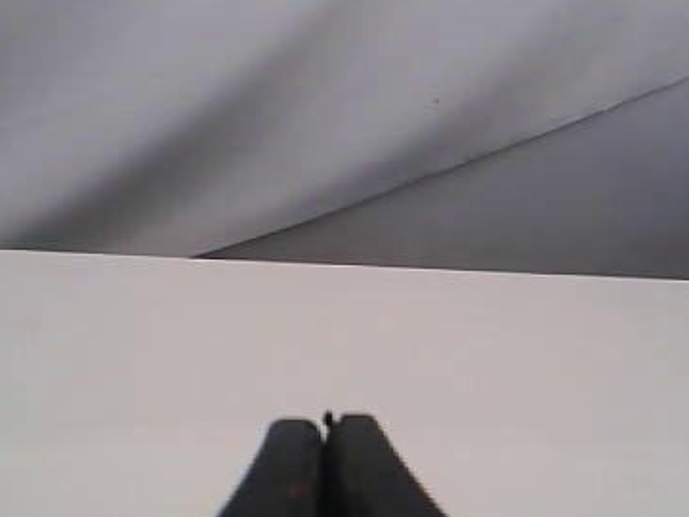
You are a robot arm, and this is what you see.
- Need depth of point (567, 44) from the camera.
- Depth: 0.907m.
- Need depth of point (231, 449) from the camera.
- Depth: 0.481m.
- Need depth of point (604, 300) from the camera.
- Depth: 0.678m.
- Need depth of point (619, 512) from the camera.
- Depth: 0.459m.
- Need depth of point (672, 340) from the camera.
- Depth: 0.627m.
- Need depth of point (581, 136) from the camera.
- Depth: 0.944m.
